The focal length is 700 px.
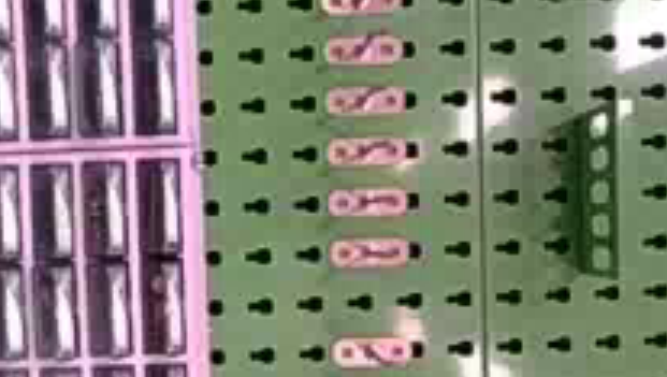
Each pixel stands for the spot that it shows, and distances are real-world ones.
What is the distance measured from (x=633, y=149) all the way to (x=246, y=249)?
15.62 inches

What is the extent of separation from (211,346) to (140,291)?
16.9cm

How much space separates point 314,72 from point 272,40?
0.172ft

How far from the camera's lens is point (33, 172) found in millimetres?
527

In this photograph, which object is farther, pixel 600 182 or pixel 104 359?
pixel 600 182

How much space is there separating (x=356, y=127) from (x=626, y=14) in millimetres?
290

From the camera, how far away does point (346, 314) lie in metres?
0.697

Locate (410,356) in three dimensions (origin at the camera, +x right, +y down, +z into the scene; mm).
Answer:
(76, 169, 700)

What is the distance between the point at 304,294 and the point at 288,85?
0.687ft

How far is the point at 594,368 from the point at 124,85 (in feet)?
1.743

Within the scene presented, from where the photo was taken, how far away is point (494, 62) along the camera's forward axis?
0.731 metres

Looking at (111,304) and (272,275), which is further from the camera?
(272,275)

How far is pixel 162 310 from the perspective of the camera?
1.756 feet

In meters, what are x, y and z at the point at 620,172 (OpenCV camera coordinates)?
(0.251, -0.012, 0.658)

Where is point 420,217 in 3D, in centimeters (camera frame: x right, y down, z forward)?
(8.4, 3.0, 71.2)

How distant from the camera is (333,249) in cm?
69.9

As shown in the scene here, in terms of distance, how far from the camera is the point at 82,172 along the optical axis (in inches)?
20.82

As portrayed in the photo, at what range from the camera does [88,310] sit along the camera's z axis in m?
0.521

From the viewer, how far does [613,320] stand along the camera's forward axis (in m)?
0.726

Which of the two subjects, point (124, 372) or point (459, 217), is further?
point (459, 217)

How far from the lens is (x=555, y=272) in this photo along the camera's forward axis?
2.372ft
